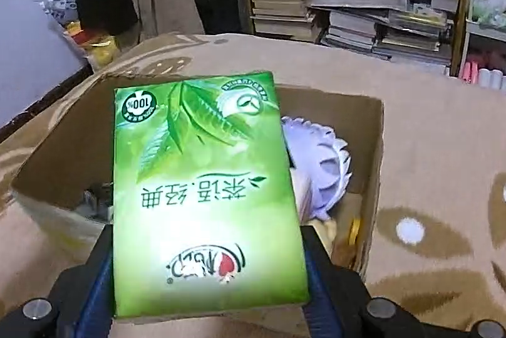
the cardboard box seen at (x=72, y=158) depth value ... 32.1 centimeters.
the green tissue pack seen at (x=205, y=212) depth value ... 10.0 centimeters.
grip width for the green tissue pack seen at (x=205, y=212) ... 4.9 centimeters.
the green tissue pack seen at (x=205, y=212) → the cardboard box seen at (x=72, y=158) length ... 25.0 centimeters.
